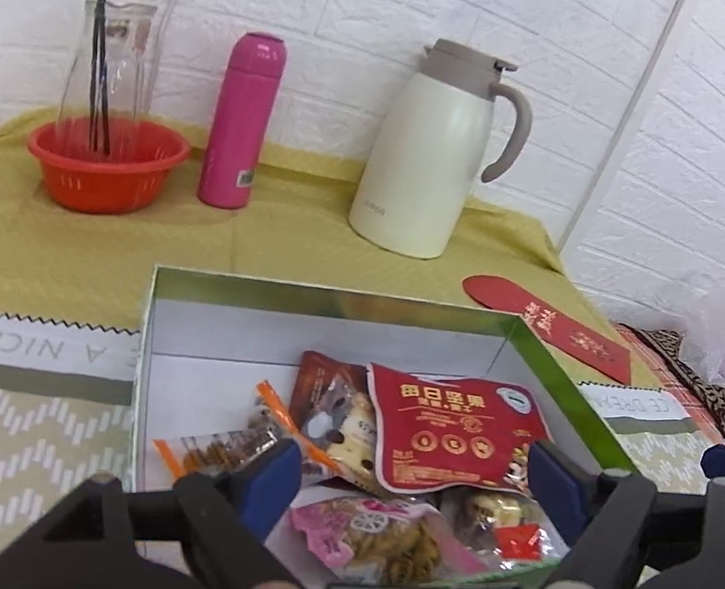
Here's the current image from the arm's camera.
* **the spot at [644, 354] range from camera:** 0.77 m
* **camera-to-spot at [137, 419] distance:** 0.19 m
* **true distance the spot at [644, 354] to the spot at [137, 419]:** 0.83 m
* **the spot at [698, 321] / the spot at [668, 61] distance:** 0.51 m
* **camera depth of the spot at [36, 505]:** 0.20 m
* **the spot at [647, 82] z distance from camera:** 0.64 m
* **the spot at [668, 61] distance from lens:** 0.62 m
